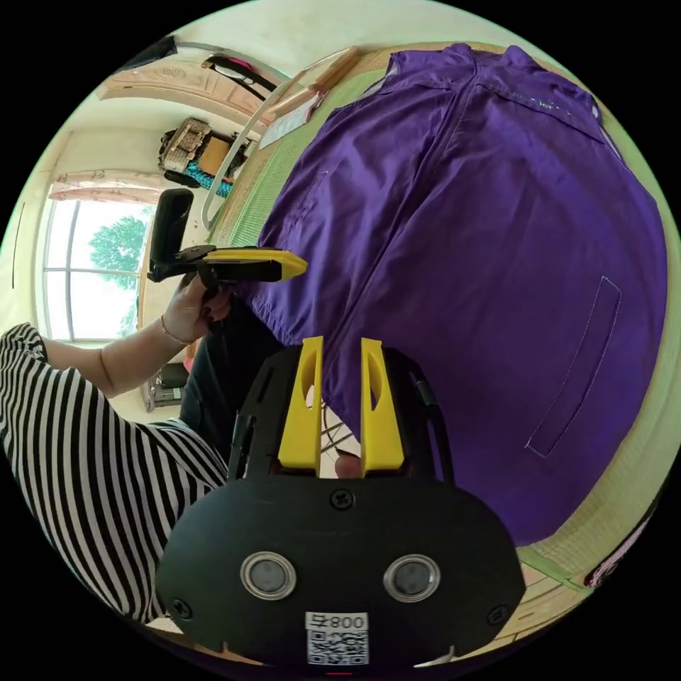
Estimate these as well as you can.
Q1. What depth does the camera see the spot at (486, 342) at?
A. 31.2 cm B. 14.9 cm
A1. B

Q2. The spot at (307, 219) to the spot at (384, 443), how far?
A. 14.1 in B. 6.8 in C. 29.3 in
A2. A

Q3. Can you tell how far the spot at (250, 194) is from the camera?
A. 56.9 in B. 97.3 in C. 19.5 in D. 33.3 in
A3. C

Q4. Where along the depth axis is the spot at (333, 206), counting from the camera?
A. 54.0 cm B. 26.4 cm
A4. B

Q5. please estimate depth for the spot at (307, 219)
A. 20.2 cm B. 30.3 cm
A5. B

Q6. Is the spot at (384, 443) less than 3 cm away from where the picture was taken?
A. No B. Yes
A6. A

